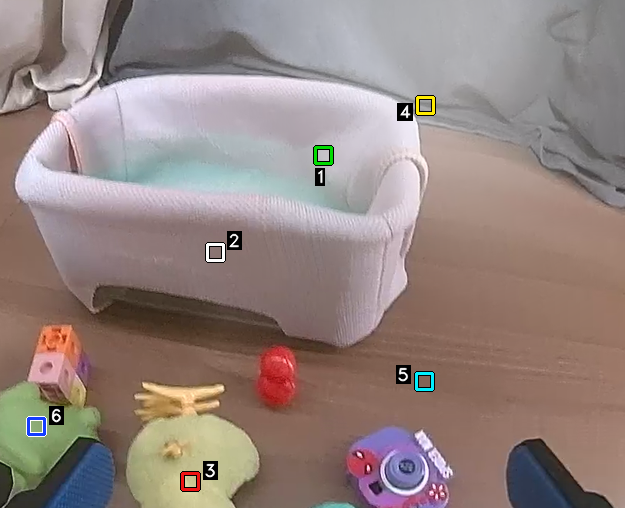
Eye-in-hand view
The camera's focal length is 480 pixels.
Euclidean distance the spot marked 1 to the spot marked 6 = 25.3 cm
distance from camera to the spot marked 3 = 18.2 cm
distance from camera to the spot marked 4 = 54.2 cm
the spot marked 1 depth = 33.4 cm
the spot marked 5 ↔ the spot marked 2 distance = 14.7 cm
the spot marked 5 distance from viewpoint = 27.7 cm
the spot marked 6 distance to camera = 19.2 cm
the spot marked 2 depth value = 23.8 cm
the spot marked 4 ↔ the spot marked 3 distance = 49.2 cm
